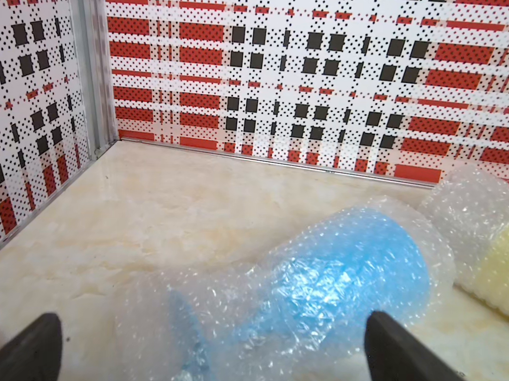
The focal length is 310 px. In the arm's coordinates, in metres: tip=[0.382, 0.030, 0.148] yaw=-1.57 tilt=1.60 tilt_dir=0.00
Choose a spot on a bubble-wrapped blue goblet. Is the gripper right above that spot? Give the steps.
Bubble-wrapped blue goblet: at (339, 282)
Where the gripper would land: below the picture
Gap right in the picture ≈ 0.087 m
Gap up in the picture ≈ 0.084 m
Picture right, in the arm's axes = (cos(yaw), sin(yaw)) = (cos(-1.57), sin(-1.57)) = (0.001, -1.000)
Picture up, in the arm's axes = (-sin(yaw), cos(yaw)) = (1.000, 0.001)
Move = gap right × picture right + gap up × picture up = 0.087 × (0.001, -1.000) + 0.084 × (1.000, 0.001) = (0.084, -0.087) m
New position = tip + move = (0.382, 0.030) + (0.084, -0.087) = (0.466, -0.057) m
Distance to move = √(0.084² + (-0.087)²) = 0.121 m
Lined up (within 0.02 m)? 0.121 ≥ 0.02, so no
